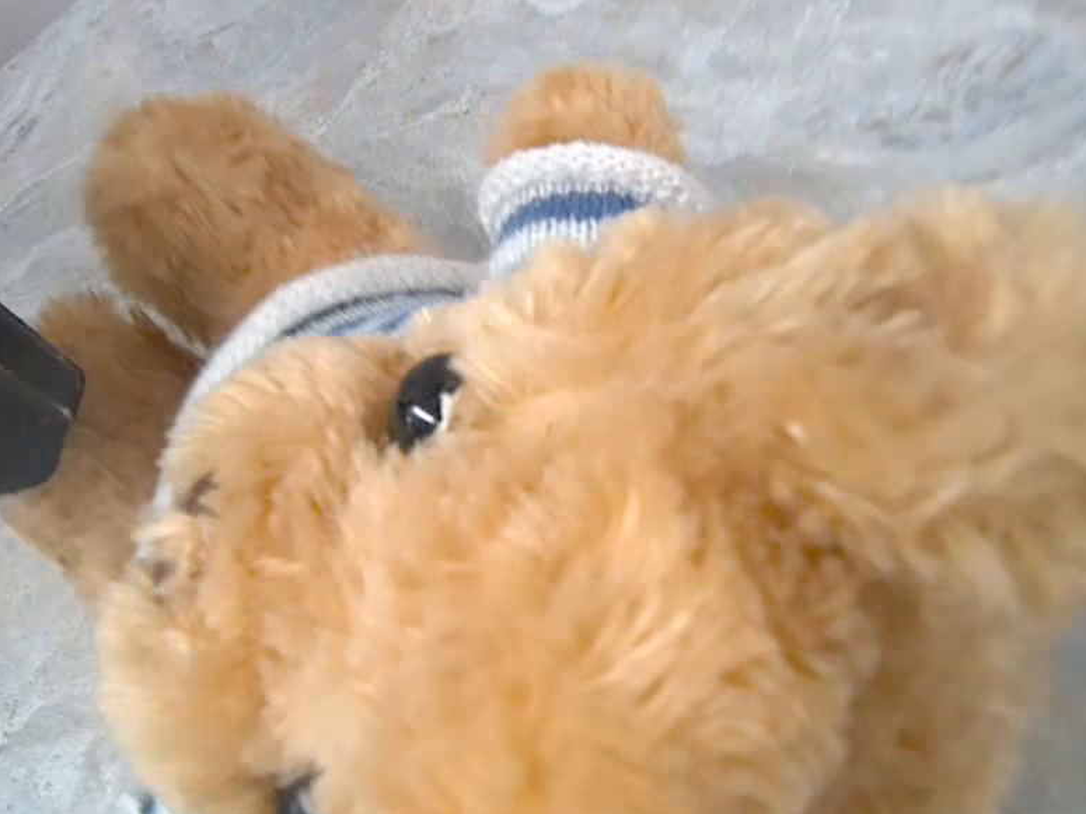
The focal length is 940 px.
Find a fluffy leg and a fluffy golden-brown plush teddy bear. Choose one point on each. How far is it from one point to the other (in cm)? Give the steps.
Fluffy leg: pixel (220, 210), depth ≈ 22.7 cm
Fluffy golden-brown plush teddy bear: pixel (585, 561), depth ≈ 8.4 cm
Offset across the image ≈ 9.2 cm
Depth offset = 22.7 − 8.4 = 14.3 cm
Straight-line distance = √(offset across the image² + depth offset²) = √(9.2² + 14.3²) = 17.0 cm
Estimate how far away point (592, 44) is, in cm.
38.0
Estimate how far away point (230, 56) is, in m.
0.470
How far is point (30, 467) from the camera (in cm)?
19.6
